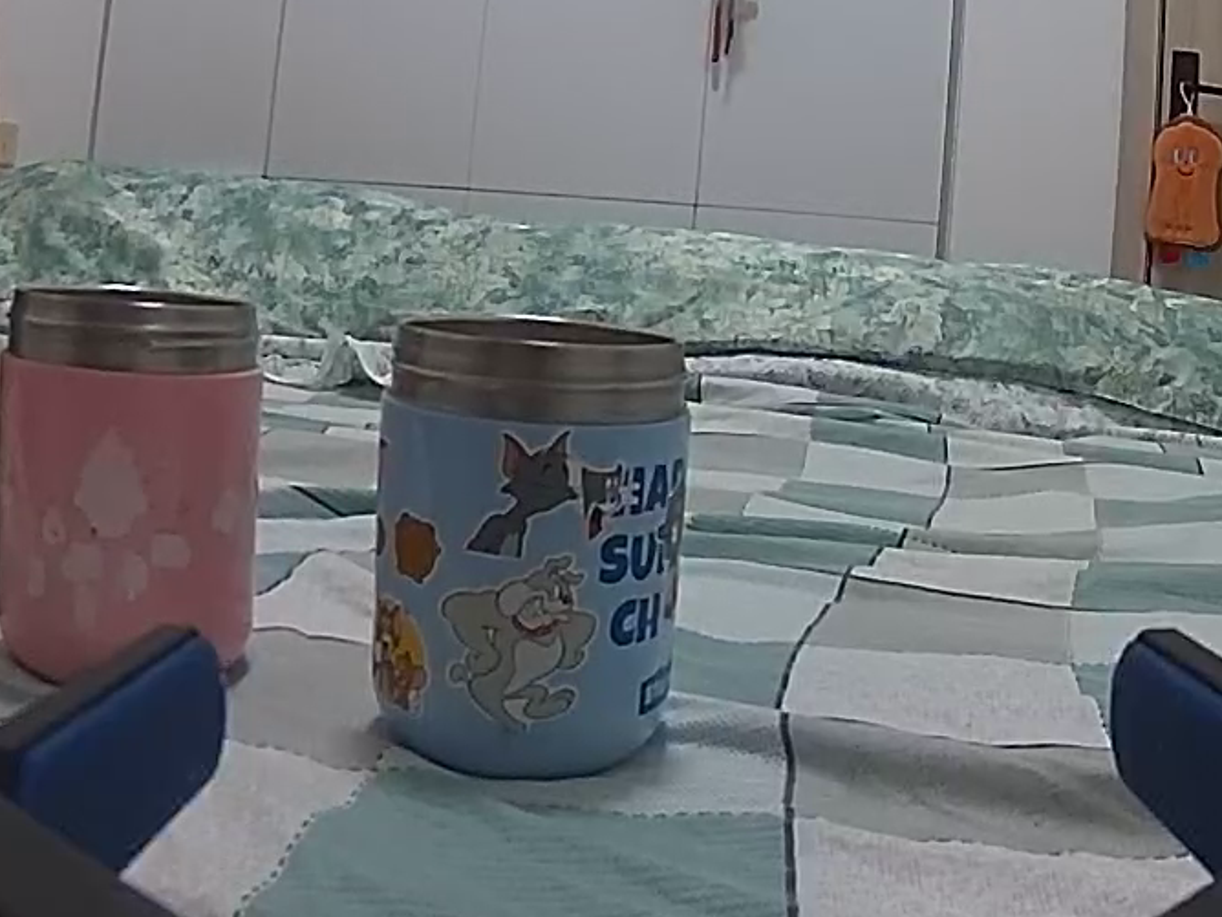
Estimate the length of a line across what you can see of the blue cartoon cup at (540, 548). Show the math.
Real span ≈ 7.7 cm
Edge pixels: (378, 540), (678, 556)
Apparent span = √((678 − 378)² + (556 − 540)²) = 300 px
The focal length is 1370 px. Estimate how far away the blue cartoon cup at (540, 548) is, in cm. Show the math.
Distance = focal length × real span ÷ apparent span = 1370 × 7.7 ÷ 300 = 35.2 cm
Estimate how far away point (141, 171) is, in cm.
153.3
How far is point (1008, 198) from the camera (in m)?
2.33
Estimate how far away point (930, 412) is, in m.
1.10
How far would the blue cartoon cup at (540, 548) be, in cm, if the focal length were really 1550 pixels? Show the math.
Distance = focal length × real span ÷ apparent span = 1550 × 7.7 ÷ 300 = 39.8 cm
